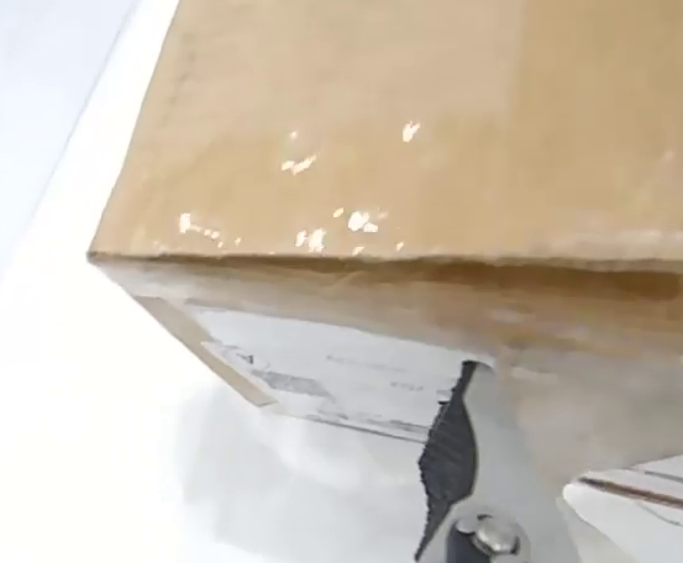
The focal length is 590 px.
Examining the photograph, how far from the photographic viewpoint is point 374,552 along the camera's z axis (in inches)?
9.70

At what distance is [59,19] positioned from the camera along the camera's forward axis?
4.545 ft

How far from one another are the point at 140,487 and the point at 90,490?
0.03 meters

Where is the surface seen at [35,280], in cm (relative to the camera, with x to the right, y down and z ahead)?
(-17.9, -0.3, 32.6)

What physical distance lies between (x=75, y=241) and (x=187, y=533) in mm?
184

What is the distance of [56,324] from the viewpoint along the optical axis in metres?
0.31

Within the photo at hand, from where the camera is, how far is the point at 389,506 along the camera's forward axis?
25.3cm

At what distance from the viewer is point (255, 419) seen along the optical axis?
274mm

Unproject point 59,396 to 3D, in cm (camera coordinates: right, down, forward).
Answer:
(-14.8, 6.1, 29.2)

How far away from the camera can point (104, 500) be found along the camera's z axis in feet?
0.87

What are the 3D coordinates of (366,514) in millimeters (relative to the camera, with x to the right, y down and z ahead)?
(11, 97, 253)

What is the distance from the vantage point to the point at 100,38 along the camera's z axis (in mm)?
1334

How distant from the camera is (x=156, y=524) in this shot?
25.7cm

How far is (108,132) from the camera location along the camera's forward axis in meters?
0.36
